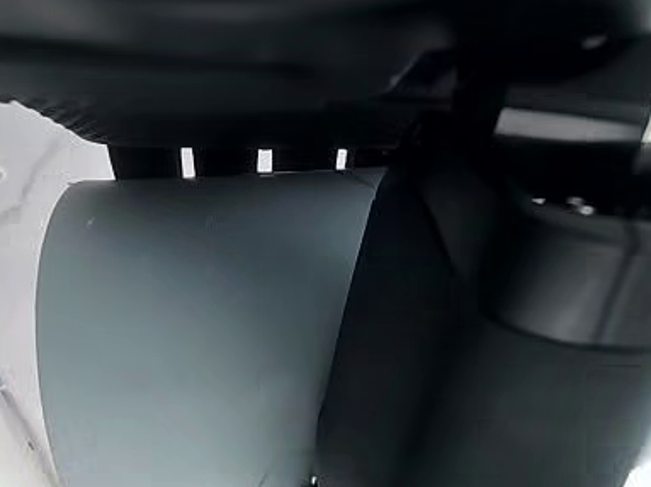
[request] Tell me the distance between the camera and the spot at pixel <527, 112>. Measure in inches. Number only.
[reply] 2
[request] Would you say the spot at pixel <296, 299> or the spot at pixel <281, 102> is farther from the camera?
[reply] spot at pixel <296, 299>
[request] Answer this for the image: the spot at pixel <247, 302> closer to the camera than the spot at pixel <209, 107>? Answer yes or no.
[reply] No.
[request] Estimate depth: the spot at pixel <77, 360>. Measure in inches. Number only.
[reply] 3
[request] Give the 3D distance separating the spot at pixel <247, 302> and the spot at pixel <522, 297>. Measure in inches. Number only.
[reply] 2
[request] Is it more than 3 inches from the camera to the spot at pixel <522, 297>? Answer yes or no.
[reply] No.
